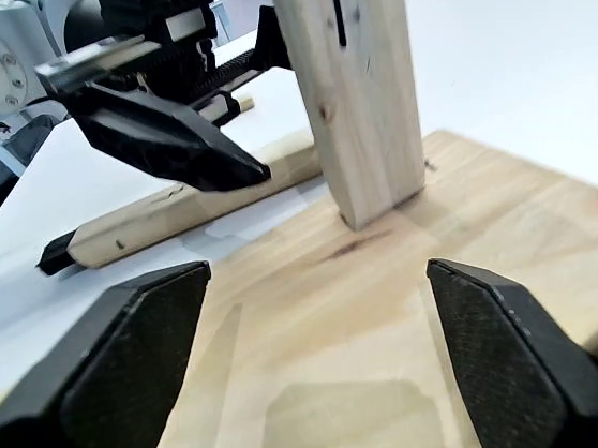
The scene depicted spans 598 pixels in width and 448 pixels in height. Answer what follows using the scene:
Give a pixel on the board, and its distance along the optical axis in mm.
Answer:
(385, 332), 101 mm

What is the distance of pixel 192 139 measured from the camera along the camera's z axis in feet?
0.41

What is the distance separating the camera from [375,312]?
10.7 centimetres

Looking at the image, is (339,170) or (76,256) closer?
(339,170)

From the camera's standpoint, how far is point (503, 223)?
0.389 ft

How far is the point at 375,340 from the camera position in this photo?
0.10m

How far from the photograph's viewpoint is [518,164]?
14.2 centimetres

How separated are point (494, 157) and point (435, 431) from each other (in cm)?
12.5

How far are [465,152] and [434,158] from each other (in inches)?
0.56

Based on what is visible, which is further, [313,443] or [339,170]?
[339,170]

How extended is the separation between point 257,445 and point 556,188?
0.457ft

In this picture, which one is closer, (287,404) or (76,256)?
(287,404)

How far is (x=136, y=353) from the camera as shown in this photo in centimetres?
6.6

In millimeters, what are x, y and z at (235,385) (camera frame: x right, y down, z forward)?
(-21, 53, 104)

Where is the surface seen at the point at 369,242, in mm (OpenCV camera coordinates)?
(29, 8, 133)

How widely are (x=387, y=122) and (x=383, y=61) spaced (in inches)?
0.84

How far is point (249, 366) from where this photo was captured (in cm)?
10.7

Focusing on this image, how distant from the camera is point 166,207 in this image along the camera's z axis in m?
0.21
